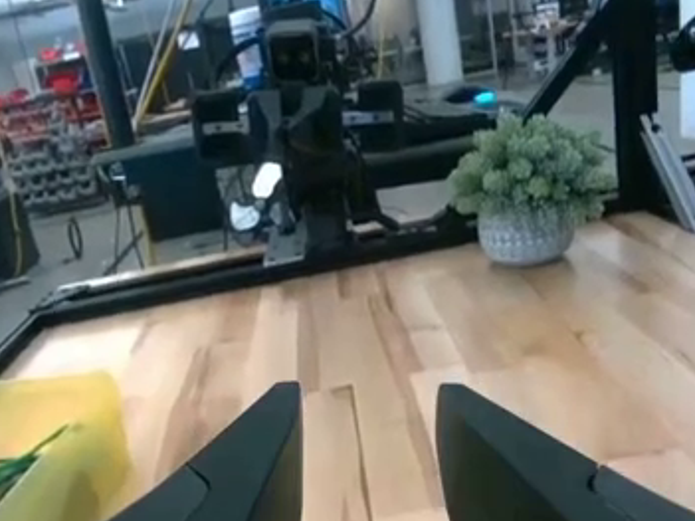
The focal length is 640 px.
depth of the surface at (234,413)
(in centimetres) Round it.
The camera is 38cm from the surface at (234,413).

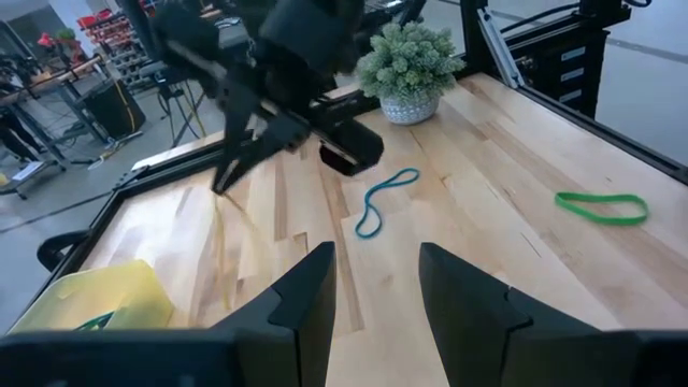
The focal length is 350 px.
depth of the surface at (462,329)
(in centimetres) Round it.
The camera is 8cm from the surface at (462,329).

